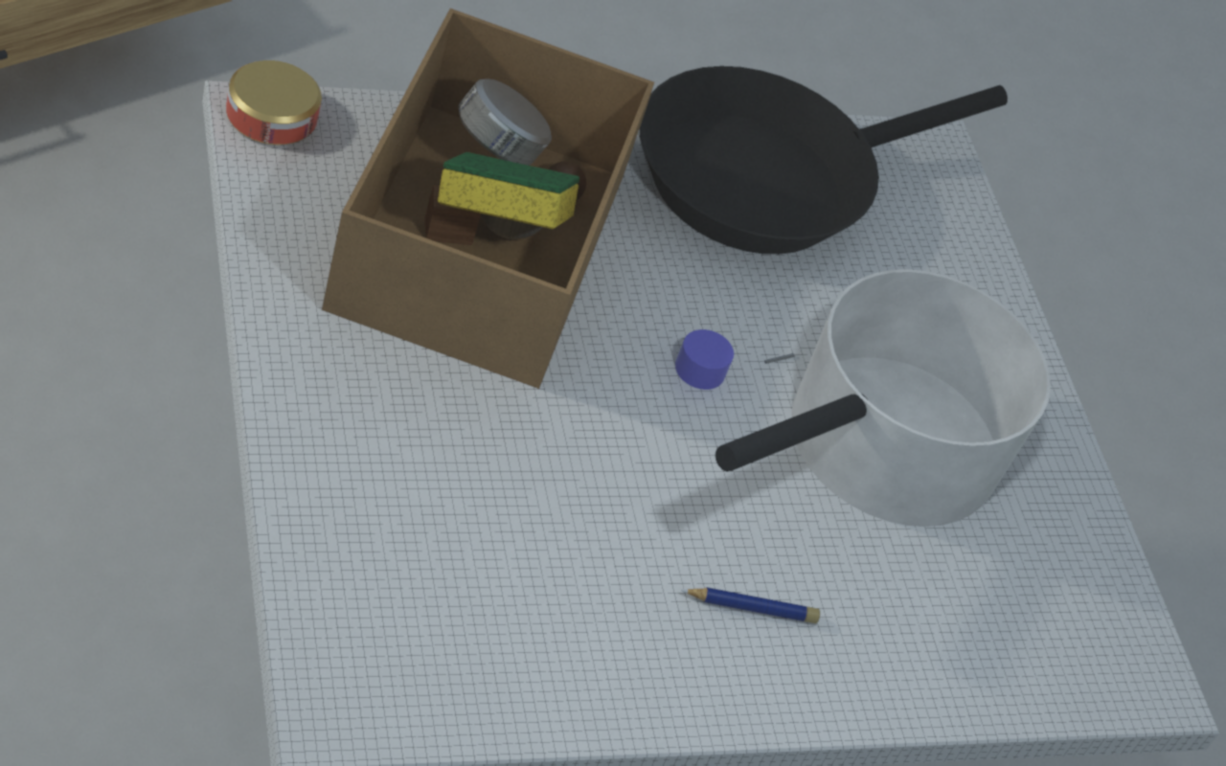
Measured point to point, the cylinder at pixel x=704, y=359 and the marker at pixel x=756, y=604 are 0.8 feet apart.
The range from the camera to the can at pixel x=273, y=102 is 6.5 feet.
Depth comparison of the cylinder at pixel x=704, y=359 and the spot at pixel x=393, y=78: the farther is the spot at pixel x=393, y=78.
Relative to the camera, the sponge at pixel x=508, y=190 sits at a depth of 6.2 feet.
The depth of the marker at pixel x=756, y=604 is 5.8 feet.
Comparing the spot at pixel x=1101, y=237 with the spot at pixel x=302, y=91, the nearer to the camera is the spot at pixel x=302, y=91.
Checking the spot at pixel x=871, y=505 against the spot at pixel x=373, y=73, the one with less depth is the spot at pixel x=871, y=505.
